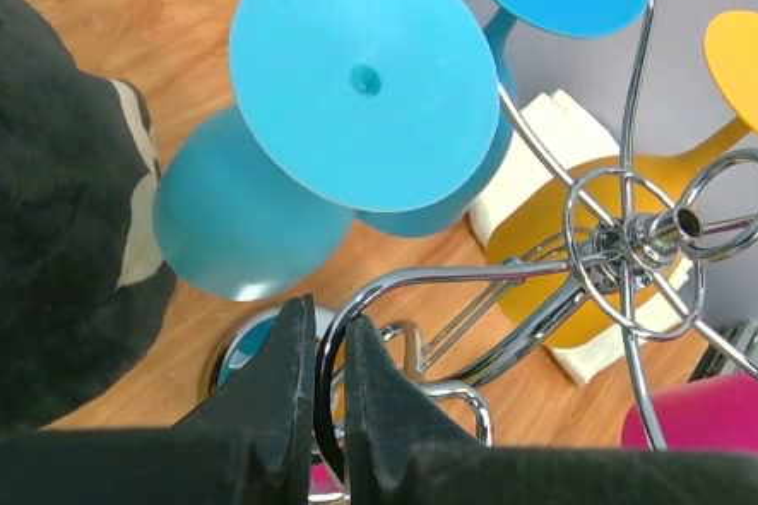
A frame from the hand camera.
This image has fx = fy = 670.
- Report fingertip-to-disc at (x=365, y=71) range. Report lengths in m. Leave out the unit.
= 0.068
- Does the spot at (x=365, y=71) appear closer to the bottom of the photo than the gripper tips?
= no
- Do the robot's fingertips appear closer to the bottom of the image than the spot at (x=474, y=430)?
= no
